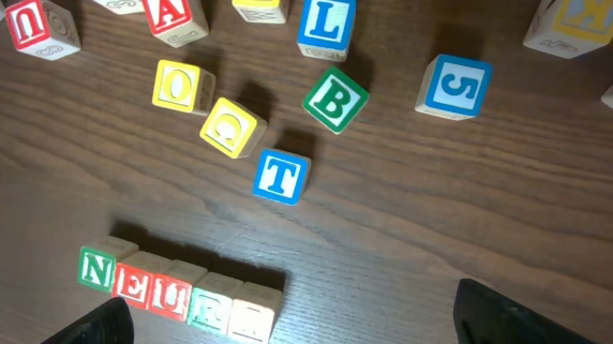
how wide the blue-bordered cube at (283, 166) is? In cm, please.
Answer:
3.1 cm.
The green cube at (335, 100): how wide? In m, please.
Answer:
0.030 m.
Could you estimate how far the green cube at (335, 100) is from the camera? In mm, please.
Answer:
208 mm.
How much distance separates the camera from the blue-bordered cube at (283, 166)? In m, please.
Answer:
0.219 m.
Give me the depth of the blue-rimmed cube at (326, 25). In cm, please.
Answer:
20.4 cm.
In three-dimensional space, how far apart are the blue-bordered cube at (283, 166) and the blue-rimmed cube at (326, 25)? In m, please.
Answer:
0.087 m.
